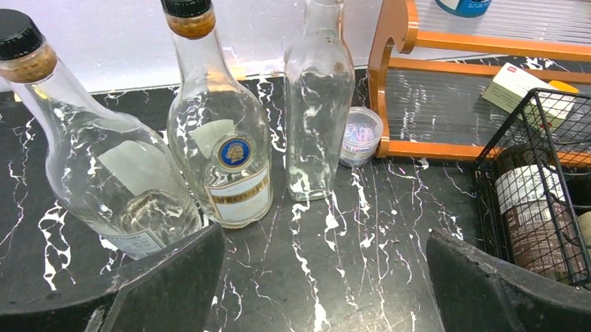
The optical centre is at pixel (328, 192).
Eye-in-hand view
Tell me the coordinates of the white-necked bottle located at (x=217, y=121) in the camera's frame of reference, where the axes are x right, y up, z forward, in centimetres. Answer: [-8.4, 5.4, 25.8]
